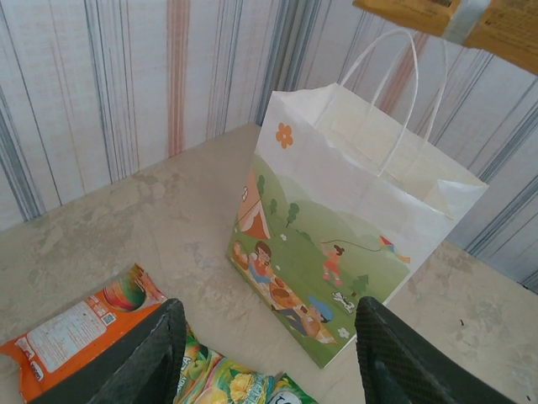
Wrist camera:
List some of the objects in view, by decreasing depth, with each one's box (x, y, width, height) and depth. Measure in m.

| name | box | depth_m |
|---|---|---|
| orange snack packet | [0, 264, 166, 137] | 0.345 |
| green yellow snack packet | [173, 328, 101, 76] | 0.339 |
| white paper gift bag | [228, 29, 259, 338] | 0.293 |

